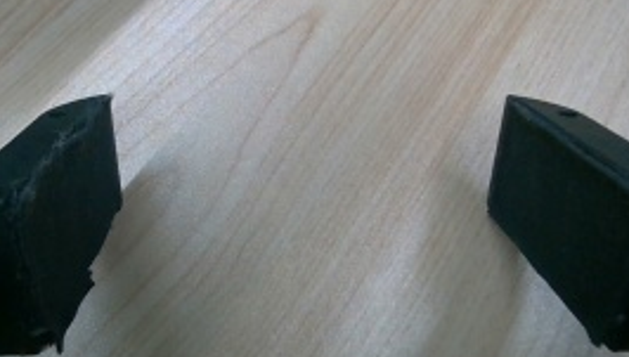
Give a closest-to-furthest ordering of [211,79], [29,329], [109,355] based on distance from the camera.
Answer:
[29,329] < [109,355] < [211,79]

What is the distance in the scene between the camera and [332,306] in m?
0.10

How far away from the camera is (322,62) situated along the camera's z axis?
116mm

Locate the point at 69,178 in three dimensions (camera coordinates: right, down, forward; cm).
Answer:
(-3.5, 0.0, 7.0)

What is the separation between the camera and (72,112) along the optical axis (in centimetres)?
7.7

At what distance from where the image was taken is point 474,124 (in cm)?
11.4

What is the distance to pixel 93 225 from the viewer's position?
3.04 inches

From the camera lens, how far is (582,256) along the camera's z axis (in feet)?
0.26

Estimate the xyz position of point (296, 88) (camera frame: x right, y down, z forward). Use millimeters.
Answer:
(-4, -20, 113)

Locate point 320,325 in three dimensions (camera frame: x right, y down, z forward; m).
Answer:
(0.001, 0.027, 0.096)

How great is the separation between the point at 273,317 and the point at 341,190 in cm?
2.8

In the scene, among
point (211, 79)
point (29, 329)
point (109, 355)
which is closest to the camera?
point (29, 329)

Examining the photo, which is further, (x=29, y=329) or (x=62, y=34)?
(x=62, y=34)

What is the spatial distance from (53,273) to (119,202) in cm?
3.3

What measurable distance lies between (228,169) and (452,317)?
0.169 ft

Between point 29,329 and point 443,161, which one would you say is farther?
point 443,161

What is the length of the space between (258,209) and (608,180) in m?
0.06

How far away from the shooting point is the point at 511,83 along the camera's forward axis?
0.389 ft

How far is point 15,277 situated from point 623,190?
77 millimetres

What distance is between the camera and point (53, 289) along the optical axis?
6.5cm

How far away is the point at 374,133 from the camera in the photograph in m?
0.11

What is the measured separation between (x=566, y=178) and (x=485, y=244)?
0.03 meters
